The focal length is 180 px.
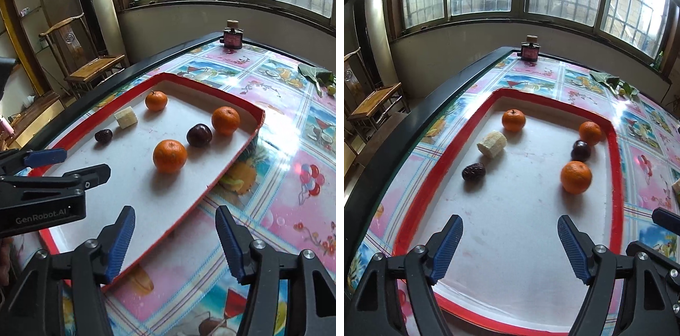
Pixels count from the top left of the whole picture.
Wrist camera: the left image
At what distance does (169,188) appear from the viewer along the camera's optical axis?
0.195 metres

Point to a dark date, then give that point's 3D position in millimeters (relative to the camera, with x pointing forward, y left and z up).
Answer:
[103, 135], at (245, 94, 47)

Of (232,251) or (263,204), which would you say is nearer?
(232,251)

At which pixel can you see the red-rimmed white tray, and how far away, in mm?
[237, 154], 173 mm

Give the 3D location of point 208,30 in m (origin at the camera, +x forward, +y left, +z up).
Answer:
(1.056, -0.300, 1.065)

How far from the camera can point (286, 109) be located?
0.796ft

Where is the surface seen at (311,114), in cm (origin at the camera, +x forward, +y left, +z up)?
(23.0, -25.6, 9.6)

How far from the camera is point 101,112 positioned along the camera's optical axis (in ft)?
0.859

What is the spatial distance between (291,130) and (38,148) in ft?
1.477

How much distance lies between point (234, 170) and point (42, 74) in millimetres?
2075

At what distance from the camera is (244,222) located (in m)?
0.163

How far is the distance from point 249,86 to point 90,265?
356mm

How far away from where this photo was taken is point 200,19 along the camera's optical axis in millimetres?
1003

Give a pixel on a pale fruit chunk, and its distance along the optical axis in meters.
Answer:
(125, 117), 0.247 meters

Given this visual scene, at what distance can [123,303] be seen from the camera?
0.132m

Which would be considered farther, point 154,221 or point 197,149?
point 197,149

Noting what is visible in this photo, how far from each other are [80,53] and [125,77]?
1386 mm

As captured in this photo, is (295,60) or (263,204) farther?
(295,60)

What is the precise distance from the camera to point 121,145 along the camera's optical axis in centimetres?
24.3

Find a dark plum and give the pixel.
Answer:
[198,135]

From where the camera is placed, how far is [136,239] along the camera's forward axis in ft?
0.554

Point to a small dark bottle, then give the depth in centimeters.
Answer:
(233, 36), 38.7 centimeters
